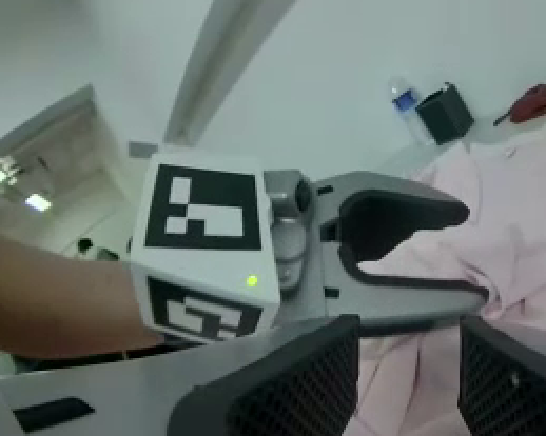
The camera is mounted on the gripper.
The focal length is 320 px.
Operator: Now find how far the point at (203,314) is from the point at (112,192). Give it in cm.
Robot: 552.1
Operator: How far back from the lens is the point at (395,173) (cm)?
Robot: 80.1
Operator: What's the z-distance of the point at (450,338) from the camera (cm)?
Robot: 24.8
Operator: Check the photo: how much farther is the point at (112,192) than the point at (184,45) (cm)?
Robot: 387.1
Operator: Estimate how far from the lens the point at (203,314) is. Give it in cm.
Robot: 15.2
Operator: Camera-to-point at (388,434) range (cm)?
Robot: 23.0
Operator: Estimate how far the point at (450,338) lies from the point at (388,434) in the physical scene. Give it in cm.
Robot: 9.7
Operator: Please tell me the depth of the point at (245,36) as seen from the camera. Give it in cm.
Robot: 114.8
